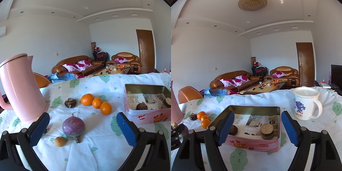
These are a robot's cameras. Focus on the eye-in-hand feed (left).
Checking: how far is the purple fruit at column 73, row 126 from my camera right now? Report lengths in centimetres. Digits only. 14.8
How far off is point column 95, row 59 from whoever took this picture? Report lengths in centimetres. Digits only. 401.2
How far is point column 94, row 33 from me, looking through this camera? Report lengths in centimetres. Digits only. 398.1
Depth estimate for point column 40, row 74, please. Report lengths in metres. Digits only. 2.206
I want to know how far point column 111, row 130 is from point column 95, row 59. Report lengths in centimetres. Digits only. 414.0
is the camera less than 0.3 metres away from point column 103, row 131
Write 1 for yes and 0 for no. 1
